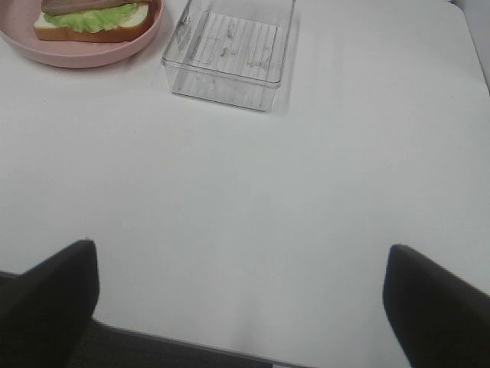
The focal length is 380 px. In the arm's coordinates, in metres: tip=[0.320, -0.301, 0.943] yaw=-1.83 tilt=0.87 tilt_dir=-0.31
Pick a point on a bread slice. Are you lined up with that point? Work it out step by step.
Bread slice: at (133, 27)
Where the gripper would land, going straight down: (222, 338)
Gap right in the picture ≈ -0.116 m
Gap up in the picture ≈ 0.351 m
Picture right, in the arm's axes = (cos(yaw), sin(yaw)) = (cos(-1.83), sin(-1.83)) = (-0.256, -0.967)
Picture up, in the arm's axes = (-sin(yaw), cos(yaw)) = (0.967, -0.256)
Move = gap right × picture right + gap up × picture up = -0.116 × (-0.256, -0.967) + 0.351 × (0.967, -0.256) = (0.369, 0.022) m
Goal = tip + move = (0.320, -0.301) + (0.369, 0.022) = (0.689, -0.279) m
Length of the move = √(0.369² + 0.022²) = 0.370 m
Lined up (within 0.02 m)? 0.370 ≥ 0.02, so no
